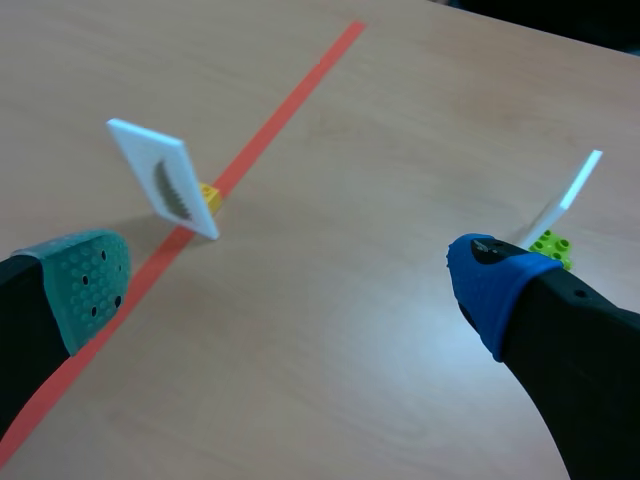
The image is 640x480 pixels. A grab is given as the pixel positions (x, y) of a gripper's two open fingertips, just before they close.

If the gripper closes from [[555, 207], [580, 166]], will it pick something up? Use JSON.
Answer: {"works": false, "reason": "finger_hits_object"}

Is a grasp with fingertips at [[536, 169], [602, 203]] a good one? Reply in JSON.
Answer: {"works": true}

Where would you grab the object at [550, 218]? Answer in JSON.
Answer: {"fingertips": [[540, 191], [577, 212]]}

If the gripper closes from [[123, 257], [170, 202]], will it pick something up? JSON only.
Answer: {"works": false, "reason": "misses"}

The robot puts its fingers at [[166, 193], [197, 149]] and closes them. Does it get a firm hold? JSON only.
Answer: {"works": true}

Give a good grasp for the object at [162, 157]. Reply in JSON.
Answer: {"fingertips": [[113, 149], [202, 178]]}

